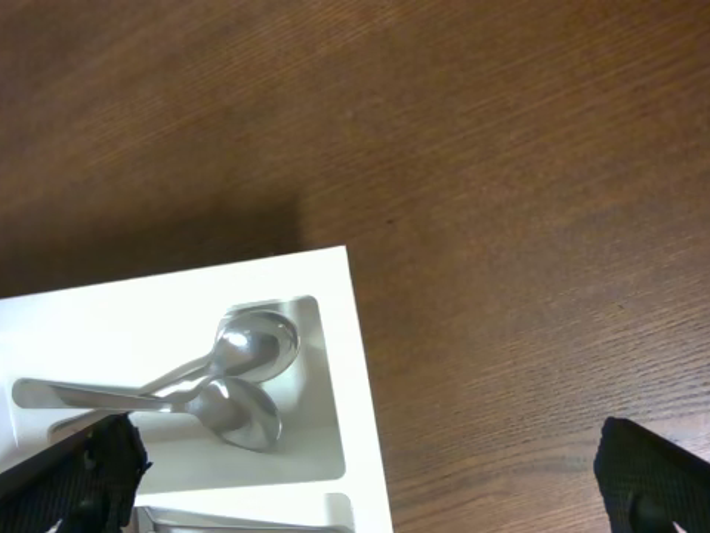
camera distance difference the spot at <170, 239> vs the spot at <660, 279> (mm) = 43
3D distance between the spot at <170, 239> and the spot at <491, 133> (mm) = 201
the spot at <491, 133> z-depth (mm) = 266
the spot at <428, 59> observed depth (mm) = 269
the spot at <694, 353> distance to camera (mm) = 255
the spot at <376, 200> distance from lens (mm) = 278
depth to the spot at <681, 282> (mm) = 254
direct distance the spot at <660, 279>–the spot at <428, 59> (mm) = 176
